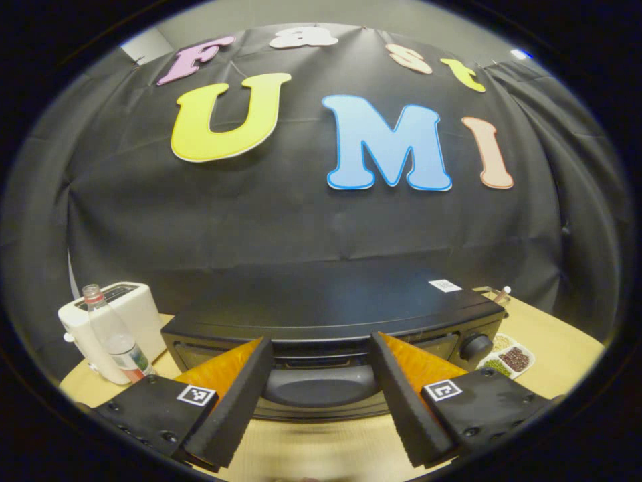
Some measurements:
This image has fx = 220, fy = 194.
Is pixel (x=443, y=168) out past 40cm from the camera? yes
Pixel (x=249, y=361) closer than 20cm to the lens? yes
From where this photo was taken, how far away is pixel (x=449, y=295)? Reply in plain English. The range from the camera to pixel (x=449, y=295) is 20.7cm.
